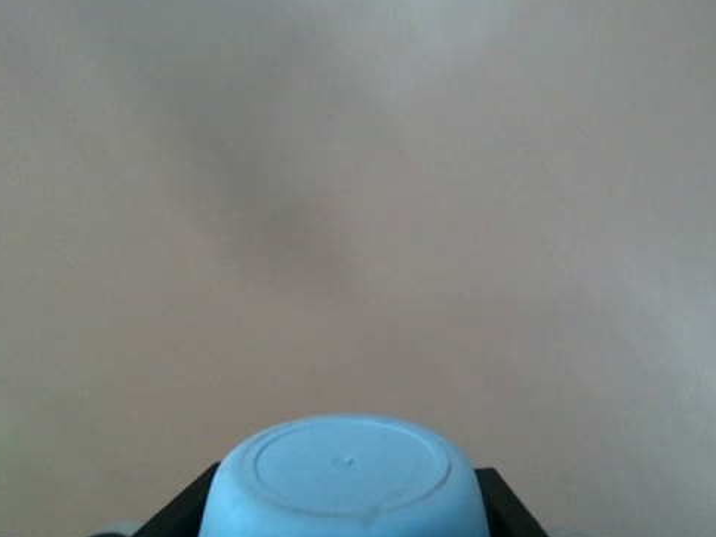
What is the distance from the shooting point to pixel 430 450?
150 millimetres

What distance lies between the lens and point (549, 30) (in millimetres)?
342

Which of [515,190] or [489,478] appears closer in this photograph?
[489,478]

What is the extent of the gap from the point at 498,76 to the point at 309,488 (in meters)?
0.294

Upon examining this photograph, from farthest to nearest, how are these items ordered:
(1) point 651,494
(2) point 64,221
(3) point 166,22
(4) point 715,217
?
(2) point 64,221 > (3) point 166,22 > (1) point 651,494 > (4) point 715,217

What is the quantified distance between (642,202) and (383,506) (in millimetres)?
291

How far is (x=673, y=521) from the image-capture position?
14.68 inches

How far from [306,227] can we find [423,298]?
94mm

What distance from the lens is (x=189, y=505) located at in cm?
13.5

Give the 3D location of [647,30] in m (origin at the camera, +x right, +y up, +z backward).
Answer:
(0.169, 0.139, -0.329)

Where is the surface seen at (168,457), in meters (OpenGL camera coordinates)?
(-0.152, -0.152, -0.463)

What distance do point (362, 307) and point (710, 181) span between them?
9.19 inches

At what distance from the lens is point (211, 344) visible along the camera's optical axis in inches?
17.15

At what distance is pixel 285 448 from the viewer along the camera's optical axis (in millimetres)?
152

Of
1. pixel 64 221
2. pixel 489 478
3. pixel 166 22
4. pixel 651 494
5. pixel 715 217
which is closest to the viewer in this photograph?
pixel 489 478

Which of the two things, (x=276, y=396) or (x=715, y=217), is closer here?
(x=715, y=217)

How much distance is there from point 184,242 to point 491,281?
222 mm

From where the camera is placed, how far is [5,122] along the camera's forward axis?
0.445 m

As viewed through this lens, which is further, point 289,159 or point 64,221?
point 64,221

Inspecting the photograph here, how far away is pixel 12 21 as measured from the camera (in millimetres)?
429

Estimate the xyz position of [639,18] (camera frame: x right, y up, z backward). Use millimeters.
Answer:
(164, 146, -329)

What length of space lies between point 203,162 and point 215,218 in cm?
4.0

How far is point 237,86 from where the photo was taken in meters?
0.396
